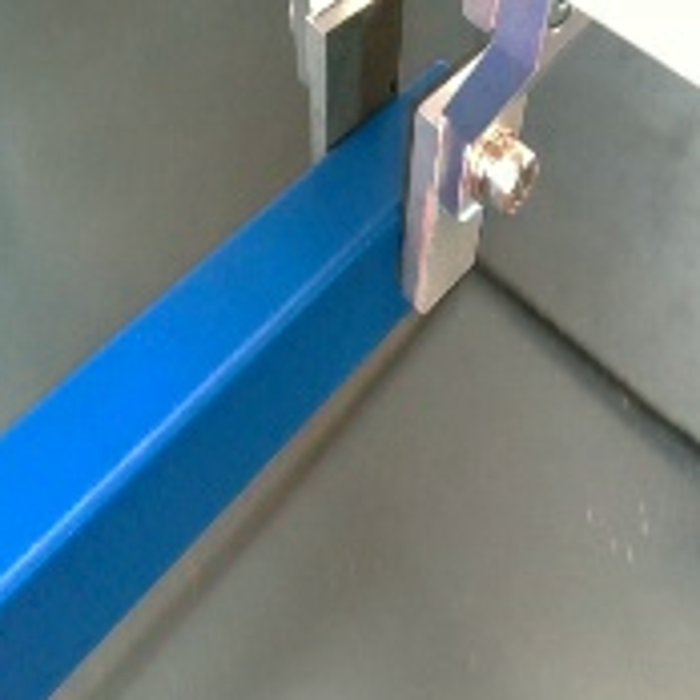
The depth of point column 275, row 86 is 11 inches.
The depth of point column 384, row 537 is 11 inches.
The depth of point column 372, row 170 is 6 inches.
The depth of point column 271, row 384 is 5 inches.
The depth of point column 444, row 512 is 12 inches.
